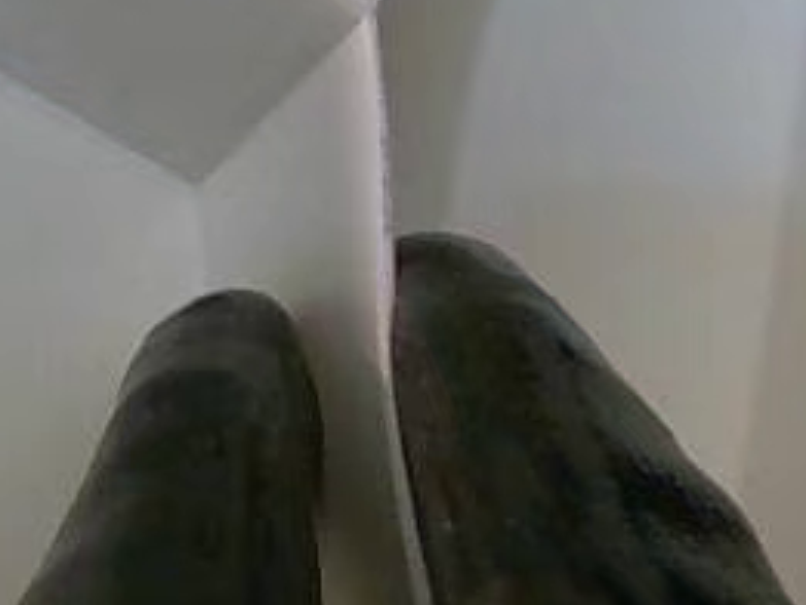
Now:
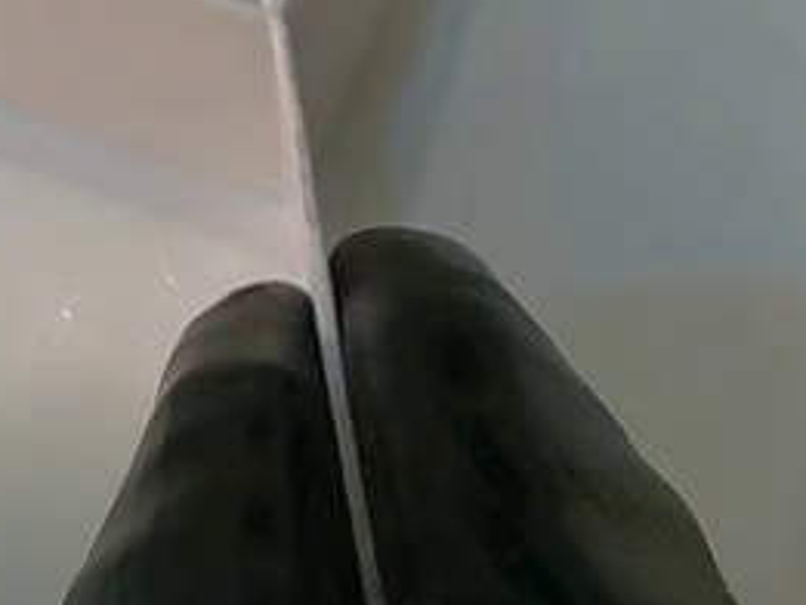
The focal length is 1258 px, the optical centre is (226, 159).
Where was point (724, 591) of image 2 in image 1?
on the gripper
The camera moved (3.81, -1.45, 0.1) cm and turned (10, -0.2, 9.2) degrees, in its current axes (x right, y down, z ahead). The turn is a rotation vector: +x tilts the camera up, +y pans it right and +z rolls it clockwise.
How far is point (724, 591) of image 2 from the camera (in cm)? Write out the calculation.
Match in image 1: it moves with the camera, so can't triangulate
Depth ≈ 6.3 cm
